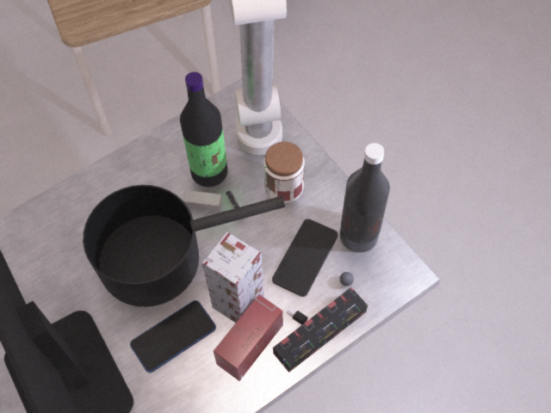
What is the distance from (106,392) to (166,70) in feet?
4.876

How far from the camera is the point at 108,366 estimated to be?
1356 mm

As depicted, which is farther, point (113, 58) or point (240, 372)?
point (113, 58)

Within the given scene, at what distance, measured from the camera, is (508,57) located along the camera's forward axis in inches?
102.32

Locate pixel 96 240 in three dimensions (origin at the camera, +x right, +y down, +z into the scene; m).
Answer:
(-0.337, 0.064, 1.438)

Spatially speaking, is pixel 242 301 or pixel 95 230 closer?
pixel 242 301

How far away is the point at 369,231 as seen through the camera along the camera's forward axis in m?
1.391

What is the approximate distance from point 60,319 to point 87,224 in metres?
0.184

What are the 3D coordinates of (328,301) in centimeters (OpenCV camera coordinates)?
(9.9, 17.7, 142.1)

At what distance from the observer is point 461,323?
214.2 centimetres

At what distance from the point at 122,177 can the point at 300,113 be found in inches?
41.33

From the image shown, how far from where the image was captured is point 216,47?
103.73 inches

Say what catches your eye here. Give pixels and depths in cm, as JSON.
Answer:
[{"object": "bottle", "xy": [365, 202], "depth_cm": 130.2}, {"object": "box", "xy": [233, 276], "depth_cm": 122.8}]

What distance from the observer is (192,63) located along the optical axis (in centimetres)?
260.3

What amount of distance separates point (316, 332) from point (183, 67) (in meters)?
1.474

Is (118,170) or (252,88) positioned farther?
(118,170)

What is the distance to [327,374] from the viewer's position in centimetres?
207.6

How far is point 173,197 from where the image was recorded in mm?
1413
